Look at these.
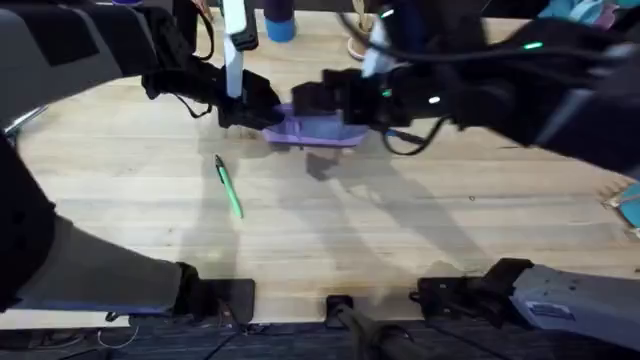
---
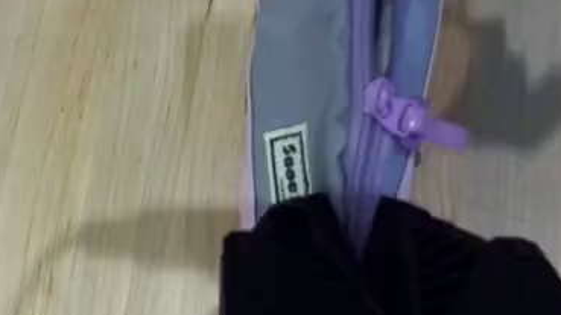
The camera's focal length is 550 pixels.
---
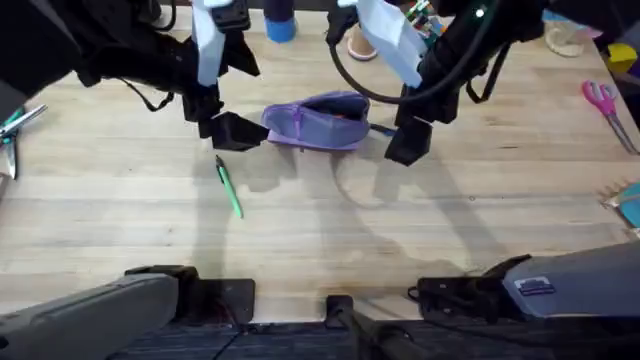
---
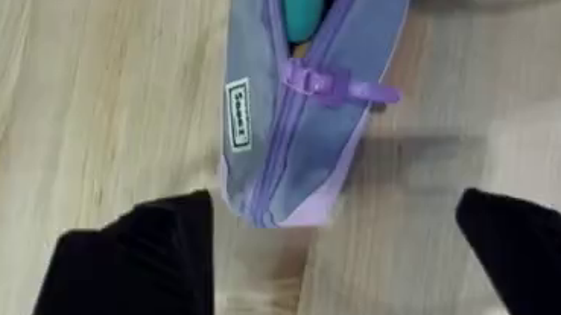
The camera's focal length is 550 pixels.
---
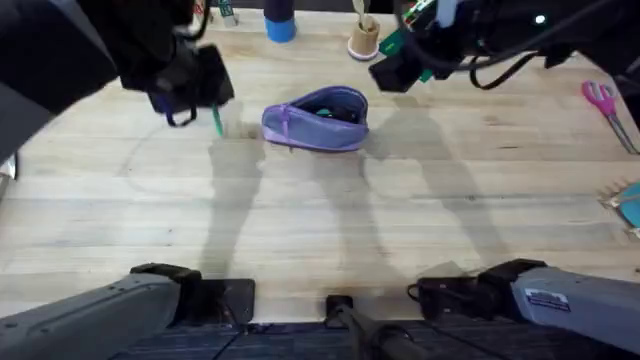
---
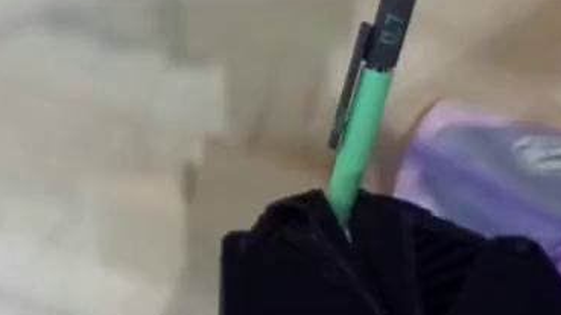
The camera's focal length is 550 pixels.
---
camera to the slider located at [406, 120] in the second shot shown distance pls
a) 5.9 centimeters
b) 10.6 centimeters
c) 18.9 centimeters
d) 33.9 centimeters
c
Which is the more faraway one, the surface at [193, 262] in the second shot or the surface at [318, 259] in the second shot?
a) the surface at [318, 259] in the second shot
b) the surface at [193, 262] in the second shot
b
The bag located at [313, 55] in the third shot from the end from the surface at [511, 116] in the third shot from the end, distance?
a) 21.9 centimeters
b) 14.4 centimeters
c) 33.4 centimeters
b
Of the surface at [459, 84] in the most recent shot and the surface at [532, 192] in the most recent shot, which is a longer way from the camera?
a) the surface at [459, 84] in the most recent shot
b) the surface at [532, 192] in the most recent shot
a
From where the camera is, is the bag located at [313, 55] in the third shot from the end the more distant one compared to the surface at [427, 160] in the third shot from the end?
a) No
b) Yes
a
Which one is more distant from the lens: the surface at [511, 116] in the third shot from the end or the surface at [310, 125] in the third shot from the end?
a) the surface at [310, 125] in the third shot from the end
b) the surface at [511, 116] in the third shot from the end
b
